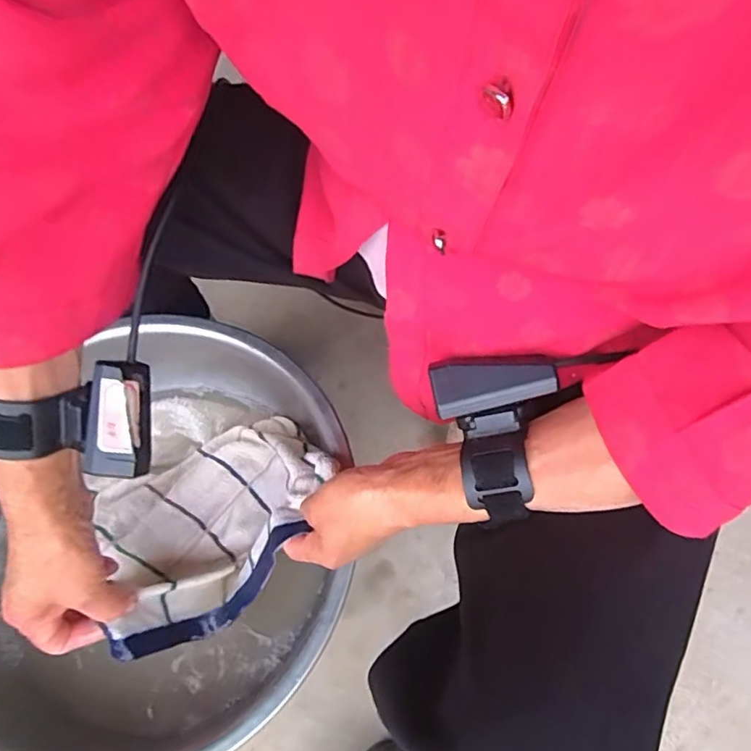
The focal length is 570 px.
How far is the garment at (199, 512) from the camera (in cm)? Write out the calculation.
Edge pixels: (305, 436), (109, 649)
True span ≈ 23.7 cm
Apparent span = sqrt((305 - 109)^2 + (649 - 436)^2) = 289 px
Depth = focal length * true span / apparent span = 570 * 23.7 / 289 = 46.7 cm
